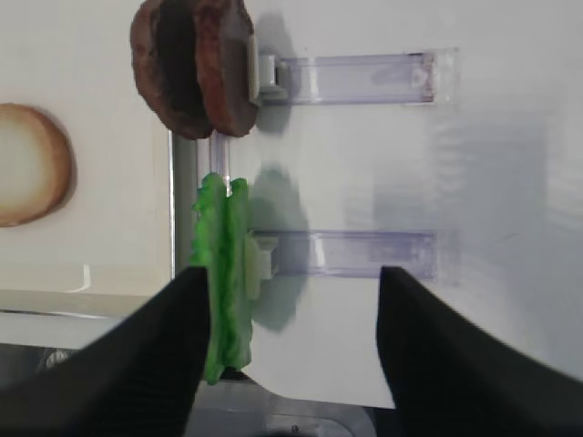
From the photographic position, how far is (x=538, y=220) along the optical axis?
30.3 centimetres

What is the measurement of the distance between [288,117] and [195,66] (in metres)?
0.086

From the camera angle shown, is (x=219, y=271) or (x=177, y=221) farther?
(x=177, y=221)

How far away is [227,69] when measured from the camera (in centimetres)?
24.4

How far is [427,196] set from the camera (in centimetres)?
31.4

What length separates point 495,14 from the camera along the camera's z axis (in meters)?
0.299

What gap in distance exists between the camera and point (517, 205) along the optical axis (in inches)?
12.00

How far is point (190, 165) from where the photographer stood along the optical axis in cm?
34.1

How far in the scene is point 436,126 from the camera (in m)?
0.310

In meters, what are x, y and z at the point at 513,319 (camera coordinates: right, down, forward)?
(0.152, 0.080, 0.311)

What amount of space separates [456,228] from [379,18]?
0.510 feet

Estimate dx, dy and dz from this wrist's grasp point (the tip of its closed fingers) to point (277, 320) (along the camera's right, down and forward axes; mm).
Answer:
(-12, 64, 216)

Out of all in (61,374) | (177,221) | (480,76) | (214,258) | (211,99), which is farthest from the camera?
(177,221)

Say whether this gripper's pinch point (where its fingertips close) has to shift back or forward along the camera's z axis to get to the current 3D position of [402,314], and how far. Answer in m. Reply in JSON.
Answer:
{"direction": "back", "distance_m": 0.024}

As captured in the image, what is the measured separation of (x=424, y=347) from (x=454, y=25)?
0.276 m

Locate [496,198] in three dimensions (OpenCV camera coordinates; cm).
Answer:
(13.8, -0.4, 30.7)

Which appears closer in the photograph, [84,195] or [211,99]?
[211,99]

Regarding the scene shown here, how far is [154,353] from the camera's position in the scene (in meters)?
0.079

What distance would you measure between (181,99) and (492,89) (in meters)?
0.204

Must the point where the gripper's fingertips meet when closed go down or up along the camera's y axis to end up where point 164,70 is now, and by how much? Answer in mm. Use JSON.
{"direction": "up", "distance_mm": 99}

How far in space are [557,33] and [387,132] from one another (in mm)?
125

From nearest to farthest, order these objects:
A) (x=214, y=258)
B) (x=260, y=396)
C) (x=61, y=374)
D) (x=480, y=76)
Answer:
(x=61, y=374) < (x=214, y=258) < (x=480, y=76) < (x=260, y=396)

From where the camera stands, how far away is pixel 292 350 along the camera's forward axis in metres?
0.339

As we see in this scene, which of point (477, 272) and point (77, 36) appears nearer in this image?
point (477, 272)

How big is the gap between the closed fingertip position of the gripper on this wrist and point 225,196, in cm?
14.6

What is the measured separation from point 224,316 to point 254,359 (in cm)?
12.6

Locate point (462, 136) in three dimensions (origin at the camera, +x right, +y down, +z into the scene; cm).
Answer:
(11.6, -4.7, 30.7)
